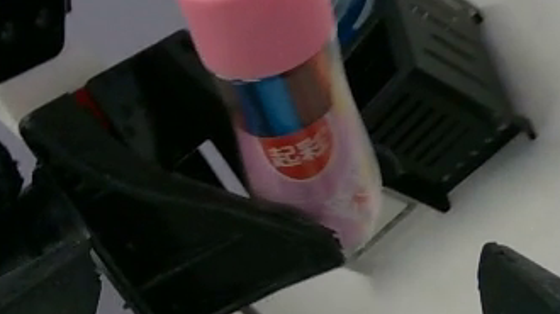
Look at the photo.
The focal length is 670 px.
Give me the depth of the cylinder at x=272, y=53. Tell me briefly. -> 19.0 centimeters from the camera.
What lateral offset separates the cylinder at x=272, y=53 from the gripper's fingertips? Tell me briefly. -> Approximately 0.6 centimeters left.
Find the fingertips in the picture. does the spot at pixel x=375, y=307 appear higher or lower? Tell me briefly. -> The spot at pixel x=375, y=307 is lower in the picture.
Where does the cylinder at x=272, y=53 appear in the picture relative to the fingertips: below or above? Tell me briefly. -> The cylinder at x=272, y=53 appears above the fingertips in the picture.
